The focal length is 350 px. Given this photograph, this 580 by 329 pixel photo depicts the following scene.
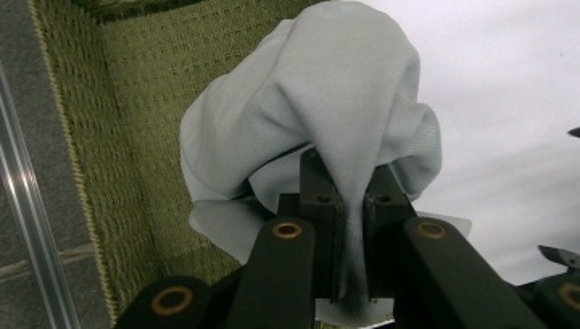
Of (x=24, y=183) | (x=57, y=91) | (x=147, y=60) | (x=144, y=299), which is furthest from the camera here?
(x=24, y=183)

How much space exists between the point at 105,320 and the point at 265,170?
1.228 metres

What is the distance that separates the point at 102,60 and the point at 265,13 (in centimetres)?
19.0

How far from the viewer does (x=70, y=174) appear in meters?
1.082

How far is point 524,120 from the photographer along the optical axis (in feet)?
1.348

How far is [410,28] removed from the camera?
405 mm

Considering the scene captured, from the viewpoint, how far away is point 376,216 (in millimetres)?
81

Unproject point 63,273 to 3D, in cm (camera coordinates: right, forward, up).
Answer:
(-69.3, 109.3, -33.3)

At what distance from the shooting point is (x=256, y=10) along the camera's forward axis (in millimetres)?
399

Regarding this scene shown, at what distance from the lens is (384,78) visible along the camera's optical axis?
9.6cm

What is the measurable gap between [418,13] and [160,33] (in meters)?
0.303

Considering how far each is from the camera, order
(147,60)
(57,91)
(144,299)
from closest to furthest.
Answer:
1. (144,299)
2. (57,91)
3. (147,60)

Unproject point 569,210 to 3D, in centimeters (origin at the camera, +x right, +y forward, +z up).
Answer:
(34.4, 41.6, -5.7)

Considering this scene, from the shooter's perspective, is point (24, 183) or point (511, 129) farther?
point (24, 183)

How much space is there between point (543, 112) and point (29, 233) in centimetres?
131.5

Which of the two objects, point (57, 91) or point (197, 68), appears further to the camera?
point (197, 68)

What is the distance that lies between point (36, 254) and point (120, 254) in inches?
39.15

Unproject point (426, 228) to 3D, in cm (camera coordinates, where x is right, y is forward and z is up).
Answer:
(2.9, 7.4, -1.4)

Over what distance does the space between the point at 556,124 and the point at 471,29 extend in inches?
6.17

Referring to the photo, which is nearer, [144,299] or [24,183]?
[144,299]

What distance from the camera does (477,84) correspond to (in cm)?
40.9

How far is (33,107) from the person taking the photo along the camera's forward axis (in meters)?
1.073

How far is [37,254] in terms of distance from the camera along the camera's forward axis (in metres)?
1.086
